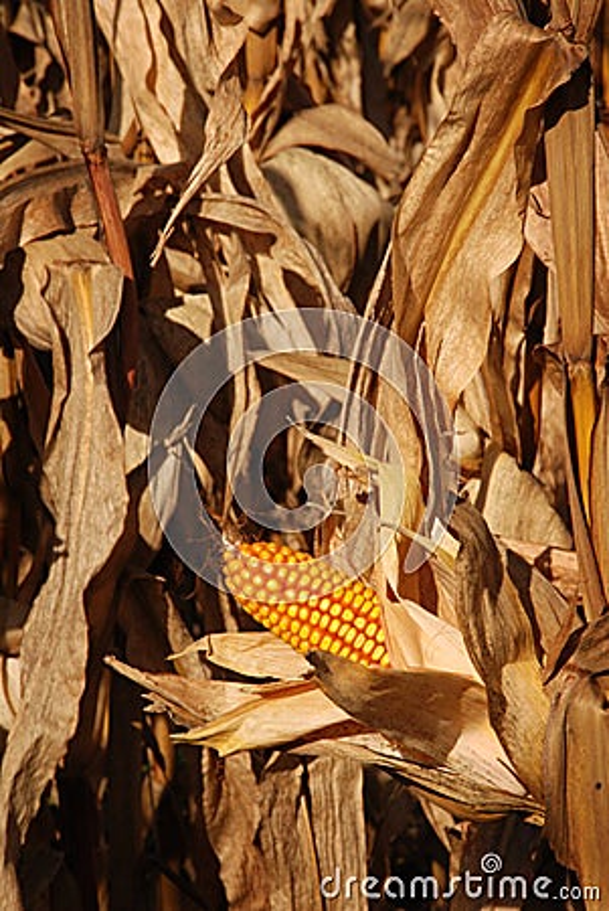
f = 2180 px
Width across the sunlit corn cob near <306, 602>, please. Report lengths in m. 0.05 meters.
teleop here, will the brown withered leaf near <474, 197> fit between the pads at 0.04 meters open? (yes/no) No.
